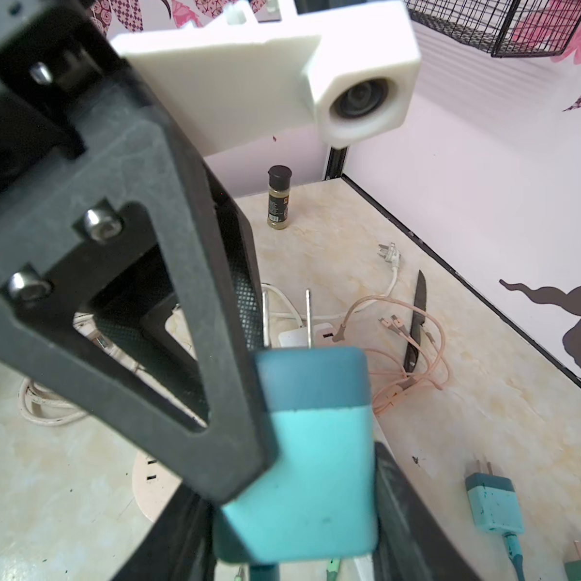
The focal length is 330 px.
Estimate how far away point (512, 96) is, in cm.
49.1
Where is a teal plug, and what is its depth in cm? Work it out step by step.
Pixel: (492, 497)
Edge pixels: (476, 526), (521, 516)
Size in the image = √((521 − 476)² + (526 − 516)²) = 46 px
Physical size ≈ 4.5 cm
Distance = focal length × physical size ÷ size in the image = 330 × 4.5 ÷ 46 = 32.3 cm
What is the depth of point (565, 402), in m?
0.45
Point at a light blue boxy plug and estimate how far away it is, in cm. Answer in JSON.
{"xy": [305, 515], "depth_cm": 7.7}
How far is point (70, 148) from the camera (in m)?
0.07
